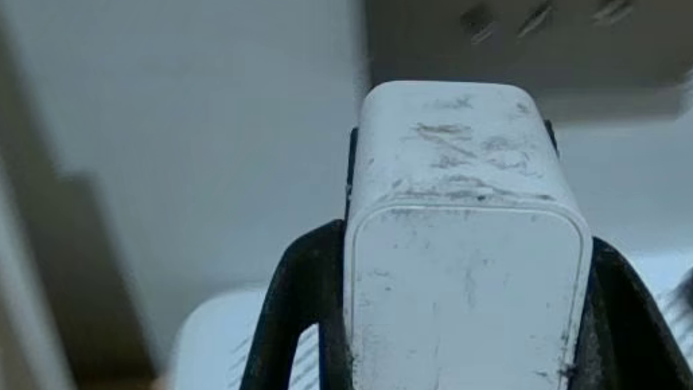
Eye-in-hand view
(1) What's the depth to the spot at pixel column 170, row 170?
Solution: Maybe 25.5 cm.
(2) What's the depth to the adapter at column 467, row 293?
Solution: Maybe 10.7 cm.
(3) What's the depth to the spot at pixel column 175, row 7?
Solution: Maybe 22.6 cm.
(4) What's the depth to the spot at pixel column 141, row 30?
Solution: Maybe 23.0 cm.
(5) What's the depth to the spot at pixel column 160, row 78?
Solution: Maybe 23.7 cm.
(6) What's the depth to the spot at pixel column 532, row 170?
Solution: Maybe 11.3 cm.
